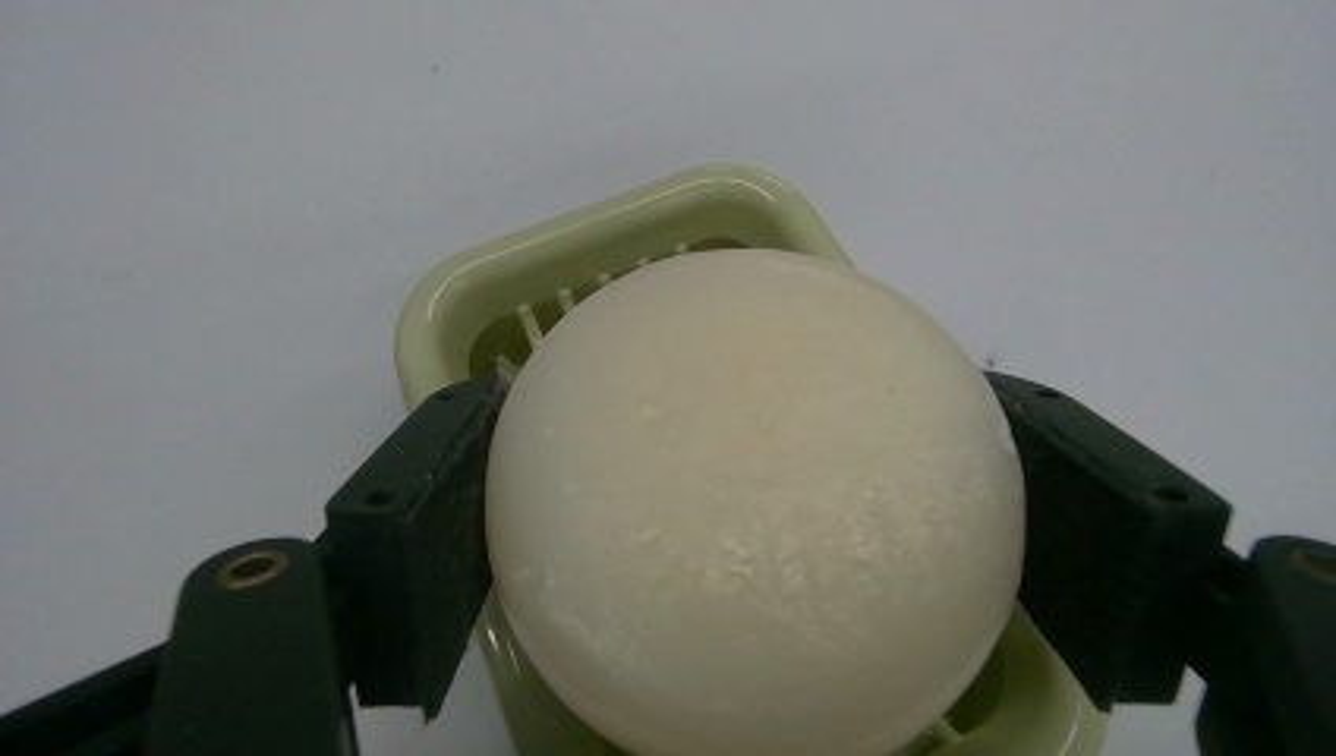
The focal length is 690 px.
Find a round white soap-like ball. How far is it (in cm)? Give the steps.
Location: (757, 496)
Edge pixels: (489, 502), (1022, 502)
Apparent span = 1022 − 489 = 533 px
Real span ≈ 5.9 cm
Distance from the camera = focal length × real span ÷ apparent span = 690 × 5.9 ÷ 533 = 7.6 cm
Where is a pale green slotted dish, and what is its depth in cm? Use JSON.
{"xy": [483, 307], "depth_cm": 13.4}
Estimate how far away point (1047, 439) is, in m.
0.079
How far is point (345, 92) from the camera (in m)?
0.193
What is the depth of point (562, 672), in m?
0.070
